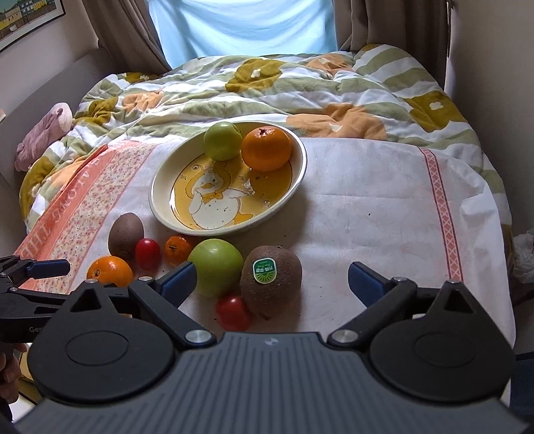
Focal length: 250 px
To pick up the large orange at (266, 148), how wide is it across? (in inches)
2.4
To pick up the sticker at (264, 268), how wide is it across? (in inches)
0.7
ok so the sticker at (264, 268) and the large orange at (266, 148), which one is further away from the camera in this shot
large orange
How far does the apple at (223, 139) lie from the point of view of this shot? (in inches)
12.5
